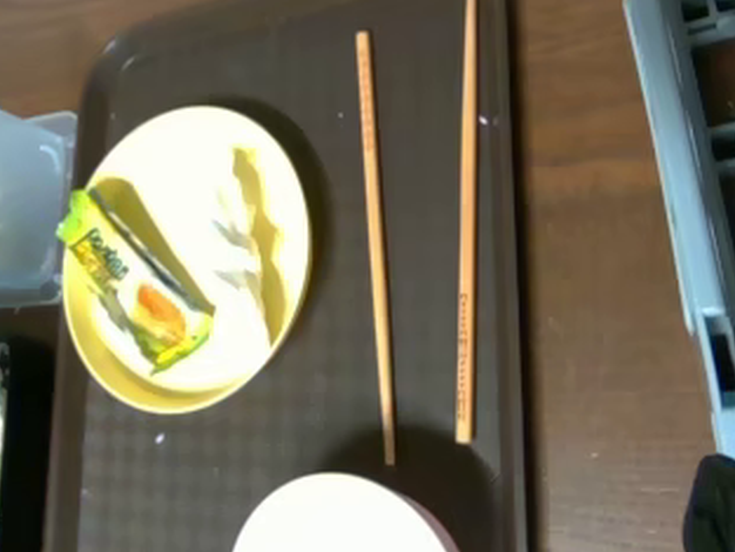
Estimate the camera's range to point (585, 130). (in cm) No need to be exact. 38 centimeters
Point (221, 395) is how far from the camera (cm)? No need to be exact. 43 centimeters
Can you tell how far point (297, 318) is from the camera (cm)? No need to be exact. 43 centimeters
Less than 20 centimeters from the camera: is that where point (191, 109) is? no
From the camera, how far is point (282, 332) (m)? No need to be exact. 0.42 meters
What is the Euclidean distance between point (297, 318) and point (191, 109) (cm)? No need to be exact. 15 centimeters
